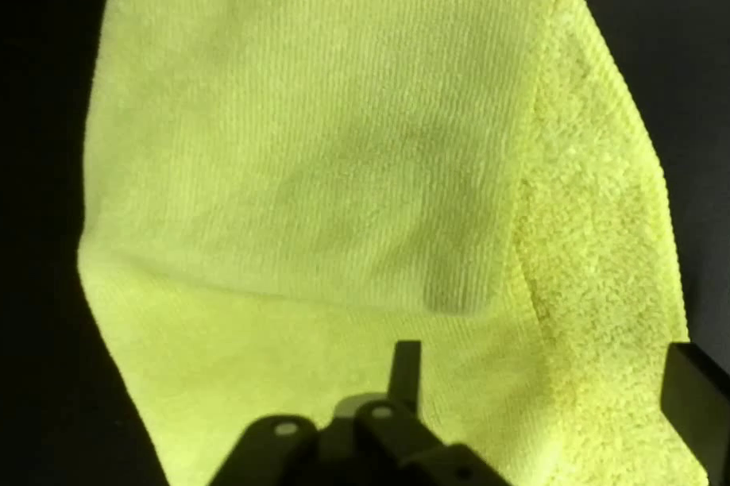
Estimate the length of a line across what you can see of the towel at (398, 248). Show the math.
True size: about 18.6 cm
Edge pixels: (78, 257), (673, 241)
Size in pixels = sqrt((673 - 78)^2 + (257 - 241)^2) = 595 px
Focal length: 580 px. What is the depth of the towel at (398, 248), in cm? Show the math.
Depth = focal length * true size / size in pixels = 580 * 18.6 / 595 = 18.1 cm
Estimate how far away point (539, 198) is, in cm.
17.3
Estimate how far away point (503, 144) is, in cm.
16.5
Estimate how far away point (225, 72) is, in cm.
16.9
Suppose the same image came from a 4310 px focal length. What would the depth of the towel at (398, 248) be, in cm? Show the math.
Depth = focal length * true size / size in pixels = 4310 * 18.6 / 595 = 134.7 cm
